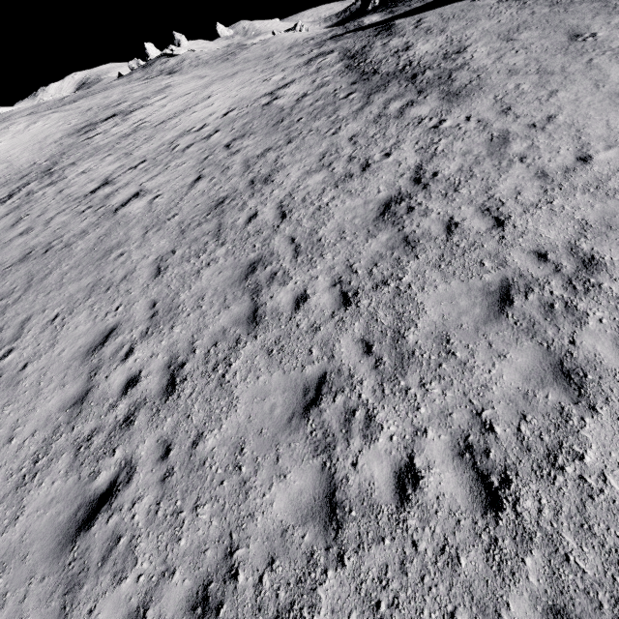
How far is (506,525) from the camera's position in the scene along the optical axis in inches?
153

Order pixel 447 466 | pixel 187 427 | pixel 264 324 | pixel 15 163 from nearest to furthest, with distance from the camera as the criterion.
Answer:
pixel 447 466
pixel 187 427
pixel 264 324
pixel 15 163

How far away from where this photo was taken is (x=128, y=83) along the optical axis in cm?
3547

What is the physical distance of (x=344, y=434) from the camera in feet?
16.4

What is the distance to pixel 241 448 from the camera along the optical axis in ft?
17.2

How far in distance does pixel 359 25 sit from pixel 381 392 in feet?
121

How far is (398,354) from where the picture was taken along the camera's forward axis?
573 centimetres

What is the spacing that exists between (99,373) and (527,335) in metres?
8.90

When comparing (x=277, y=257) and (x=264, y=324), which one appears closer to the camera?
(x=264, y=324)

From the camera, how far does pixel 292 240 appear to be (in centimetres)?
869

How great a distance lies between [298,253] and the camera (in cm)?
826

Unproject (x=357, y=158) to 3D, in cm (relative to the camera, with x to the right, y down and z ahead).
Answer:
(167, -527, 1078)

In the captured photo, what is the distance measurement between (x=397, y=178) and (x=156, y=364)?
8427 mm

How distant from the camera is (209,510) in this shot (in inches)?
187

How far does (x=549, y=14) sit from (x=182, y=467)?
2430cm

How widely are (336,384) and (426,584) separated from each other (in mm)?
2866

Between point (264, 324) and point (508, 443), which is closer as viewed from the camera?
point (508, 443)

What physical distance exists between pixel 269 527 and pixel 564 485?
398cm

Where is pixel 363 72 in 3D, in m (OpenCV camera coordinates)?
(2.86, -12.66, 16.50)

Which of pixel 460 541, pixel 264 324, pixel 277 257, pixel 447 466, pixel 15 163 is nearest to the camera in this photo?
pixel 460 541

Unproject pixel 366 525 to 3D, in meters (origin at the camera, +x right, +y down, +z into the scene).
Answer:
(0.76, 2.92, 4.18)

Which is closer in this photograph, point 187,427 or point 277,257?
point 187,427

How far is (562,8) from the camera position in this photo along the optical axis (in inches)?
606
